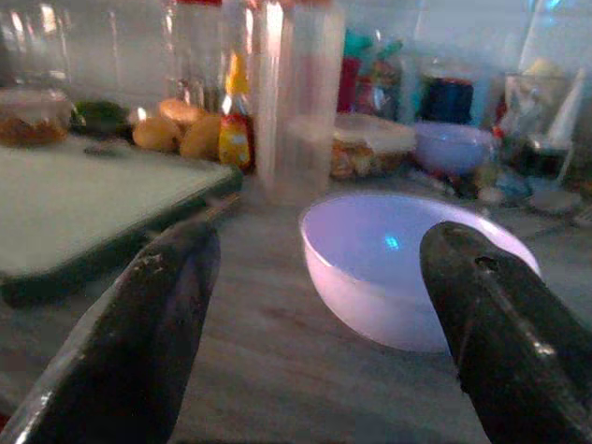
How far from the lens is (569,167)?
0.59 meters

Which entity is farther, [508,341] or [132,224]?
[132,224]

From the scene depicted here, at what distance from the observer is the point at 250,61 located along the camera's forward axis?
1.459 feet

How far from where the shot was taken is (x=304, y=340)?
243 millimetres

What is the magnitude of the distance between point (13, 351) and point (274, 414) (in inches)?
6.18

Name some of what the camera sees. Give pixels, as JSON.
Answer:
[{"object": "lilac bowl", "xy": [417, 268]}]

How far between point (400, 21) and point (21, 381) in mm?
707

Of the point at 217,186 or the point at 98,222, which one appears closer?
the point at 98,222

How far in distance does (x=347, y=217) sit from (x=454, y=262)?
0.21 meters

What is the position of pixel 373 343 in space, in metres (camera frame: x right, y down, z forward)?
(0.050, 0.078, 0.243)

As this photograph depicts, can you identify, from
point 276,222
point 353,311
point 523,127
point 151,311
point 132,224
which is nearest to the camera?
point 151,311

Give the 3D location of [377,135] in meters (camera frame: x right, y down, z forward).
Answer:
(0.105, -0.112, 0.490)

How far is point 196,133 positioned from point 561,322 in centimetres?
53.2

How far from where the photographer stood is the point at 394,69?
663 millimetres

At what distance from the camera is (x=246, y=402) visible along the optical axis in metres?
0.20

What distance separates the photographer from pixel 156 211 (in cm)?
35.6

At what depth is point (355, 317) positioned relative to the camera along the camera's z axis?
217mm

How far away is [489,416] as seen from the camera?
0.220 ft
